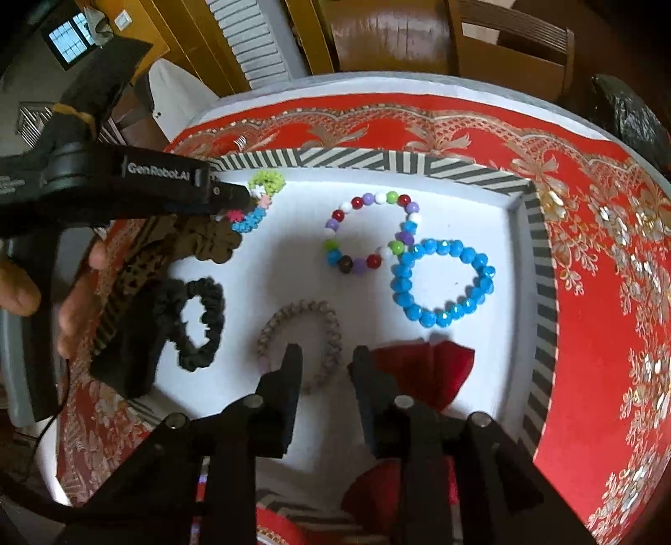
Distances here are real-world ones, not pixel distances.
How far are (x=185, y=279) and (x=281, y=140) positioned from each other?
0.186 metres

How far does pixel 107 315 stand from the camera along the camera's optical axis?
0.181 metres

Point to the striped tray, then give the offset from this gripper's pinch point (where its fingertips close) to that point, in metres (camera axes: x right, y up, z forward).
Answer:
[541, 268], offset (0.128, 0.047, -0.017)

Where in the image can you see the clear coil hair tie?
[331, 323]

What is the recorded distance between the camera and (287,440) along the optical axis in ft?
0.246

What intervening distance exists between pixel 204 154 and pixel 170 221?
0.149 metres

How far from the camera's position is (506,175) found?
0.130 m

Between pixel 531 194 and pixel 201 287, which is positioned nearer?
pixel 531 194

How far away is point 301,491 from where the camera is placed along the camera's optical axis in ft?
0.388

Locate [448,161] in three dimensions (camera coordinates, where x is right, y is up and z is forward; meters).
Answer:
(0.085, 0.085, 0.144)

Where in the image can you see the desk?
[595, 336]

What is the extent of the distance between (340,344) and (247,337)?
0.211 ft

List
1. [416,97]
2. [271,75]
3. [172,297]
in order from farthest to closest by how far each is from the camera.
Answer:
[271,75]
[416,97]
[172,297]

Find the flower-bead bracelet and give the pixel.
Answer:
(252,214)

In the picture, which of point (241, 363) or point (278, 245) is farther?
point (278, 245)

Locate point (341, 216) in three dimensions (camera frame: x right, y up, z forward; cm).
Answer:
(1.2, 5.0, 18.1)

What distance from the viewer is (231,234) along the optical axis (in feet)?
0.634

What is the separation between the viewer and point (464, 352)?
10.9cm

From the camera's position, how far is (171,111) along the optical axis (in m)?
0.569

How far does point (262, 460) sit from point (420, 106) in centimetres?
37.4

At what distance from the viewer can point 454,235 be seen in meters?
0.158
